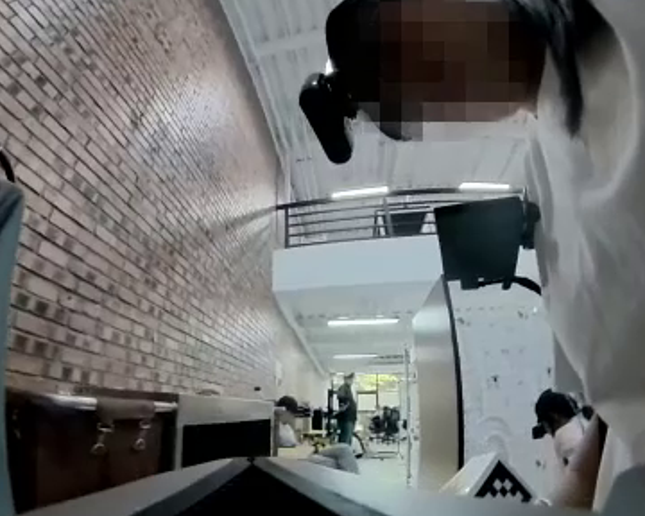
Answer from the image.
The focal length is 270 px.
Verify: the surface at x=156, y=249 has smaller depth from the camera than the surface at x=337, y=278. Return a boolean.

True

Out of the surface at x=63, y=113 and the surface at x=219, y=113, which one is the farther away? Use a full sentence.

Looking at the surface at x=63, y=113 and the surface at x=219, y=113, the one further back is the surface at x=219, y=113.

Estimate depth: the surface at x=481, y=404. Use a full sentence.

From the viewpoint of this photo, the surface at x=481, y=404 is 1.9 m away.

Which has the larger distance to the camera, the surface at x=430, y=352 or the surface at x=221, y=418? Use a full sentence.

Given the surface at x=430, y=352 and the surface at x=221, y=418, the farther one from the lens is the surface at x=430, y=352.

how far between the surface at x=430, y=352 and the surface at x=156, y=249
Use a full sentence.

The Euclidean distance from the surface at x=430, y=352 to the surface at x=156, y=249 measures 1.8 m.

how far the surface at x=219, y=113 from the surface at x=481, y=404
Use a full sentence.

A straight line from the surface at x=219, y=113 to the surface at x=481, y=404 would be 3.2 m long.

